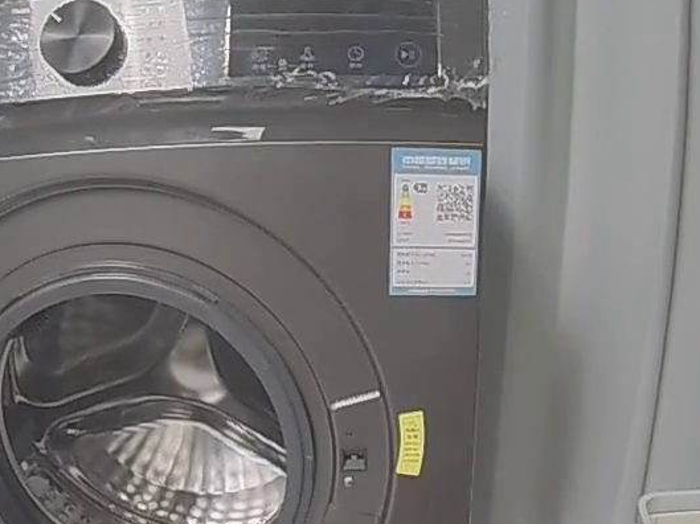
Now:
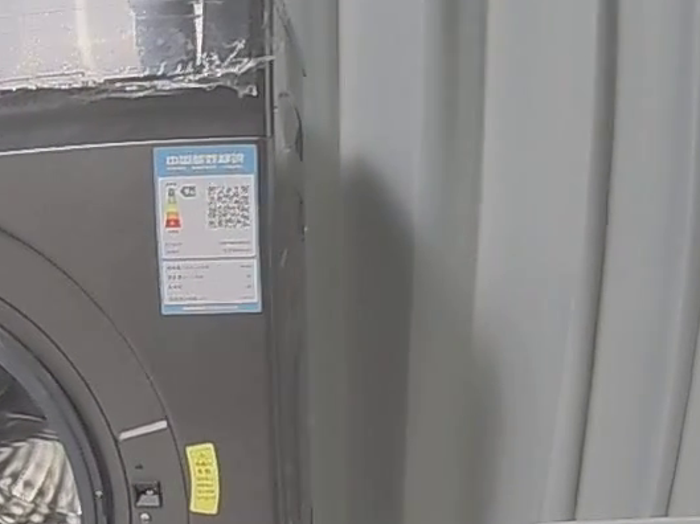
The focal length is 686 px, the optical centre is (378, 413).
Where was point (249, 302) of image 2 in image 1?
[466, 286]
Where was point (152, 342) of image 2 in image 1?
[376, 319]
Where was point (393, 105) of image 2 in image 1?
[494, 113]
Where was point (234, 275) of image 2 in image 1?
[455, 263]
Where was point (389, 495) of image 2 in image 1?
[479, 477]
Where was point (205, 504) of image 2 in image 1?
[410, 467]
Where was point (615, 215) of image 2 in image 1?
[687, 218]
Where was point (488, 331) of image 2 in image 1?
[571, 324]
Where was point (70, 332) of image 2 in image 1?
[296, 310]
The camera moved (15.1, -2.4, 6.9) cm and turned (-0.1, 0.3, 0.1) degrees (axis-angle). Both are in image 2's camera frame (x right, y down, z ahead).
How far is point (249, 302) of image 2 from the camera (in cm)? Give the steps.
Match in image 1: (466, 286)
Lens distortion: small
Without the rotation = (466, 286) rotated by (0.1, -0.3, -0.1) degrees = (462, 285)
Shift in x = 462 - 249 = 213 px
Pixels from centre = 462 - 378 = 84 px
Depth = (focal length · move right - pixels from centre · move ahead) / shift = (686 · 15.1 - 84 · 6.9) / 213 = (10358.6 - 579.6) / 213 = 9779 / 213 = 45.9 cm
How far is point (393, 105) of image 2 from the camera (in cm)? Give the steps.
Match in image 1: (494, 113)
Lens distortion: too large to triangulate
Depth ≈ 92.3 cm
